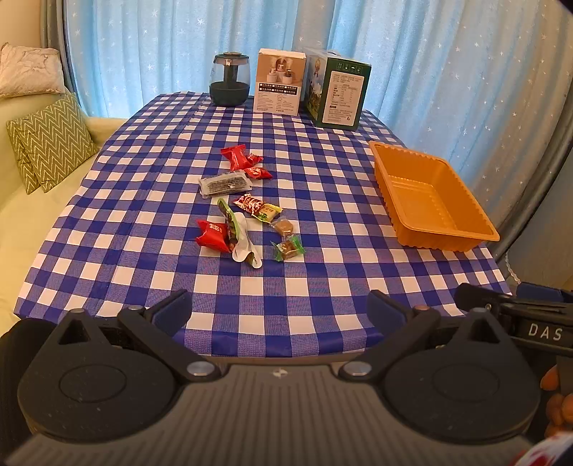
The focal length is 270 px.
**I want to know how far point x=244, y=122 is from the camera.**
0.666 m.

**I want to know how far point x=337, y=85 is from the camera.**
0.617 m.

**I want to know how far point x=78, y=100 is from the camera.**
1.086 m.

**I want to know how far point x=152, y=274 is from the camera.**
0.310 m.

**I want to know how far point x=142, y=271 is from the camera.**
0.311 m.

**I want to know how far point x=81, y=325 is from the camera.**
0.070 m.

